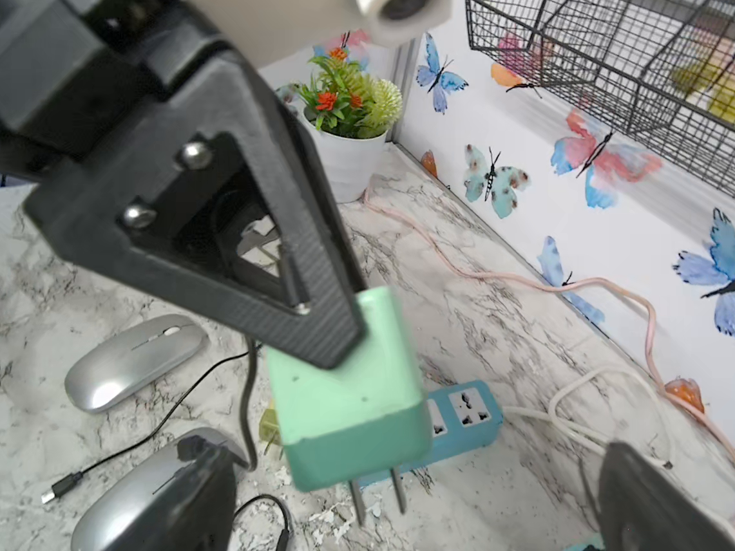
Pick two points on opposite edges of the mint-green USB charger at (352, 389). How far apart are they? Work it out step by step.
Real size ≈ 3.9 cm
Opposite edges: (276, 410), (420, 371)
Apparent size = √((420 − 276)² + (410 − 371)²) = 149 px
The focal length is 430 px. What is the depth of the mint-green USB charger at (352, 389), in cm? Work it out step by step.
Depth = focal length × real size ÷ apparent size = 430 × 3.9 ÷ 149 = 11.3 cm
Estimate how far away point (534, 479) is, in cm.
41.0
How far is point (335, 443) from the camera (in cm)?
11.3
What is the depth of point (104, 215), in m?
0.105
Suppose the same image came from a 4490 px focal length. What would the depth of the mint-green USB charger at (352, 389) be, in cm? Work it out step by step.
Depth = focal length × real size ÷ apparent size = 4490 × 3.9 ÷ 149 = 117.5 cm
